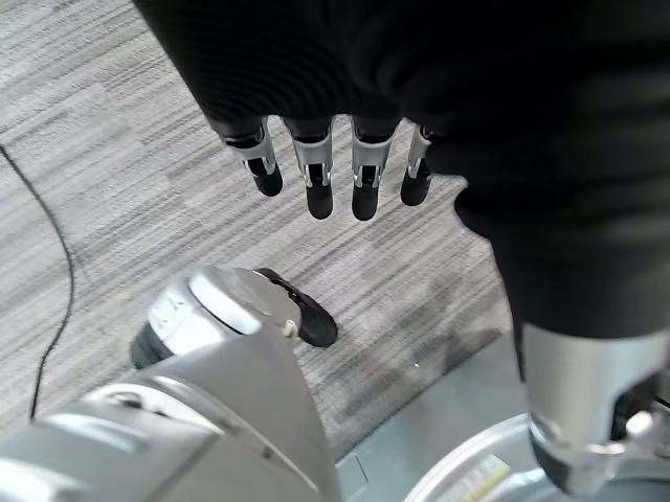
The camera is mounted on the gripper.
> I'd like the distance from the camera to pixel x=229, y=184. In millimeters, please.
It's roughly 574 mm from the lens.
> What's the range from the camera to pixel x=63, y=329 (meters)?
Around 0.545 m.
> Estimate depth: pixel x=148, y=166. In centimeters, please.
Roughly 57.3 cm from the viewpoint.
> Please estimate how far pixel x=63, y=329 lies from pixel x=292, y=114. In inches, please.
I'd say 25.9 in.
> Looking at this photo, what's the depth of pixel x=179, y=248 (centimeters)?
Looks like 56.3 cm.
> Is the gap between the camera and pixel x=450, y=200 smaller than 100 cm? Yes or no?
yes
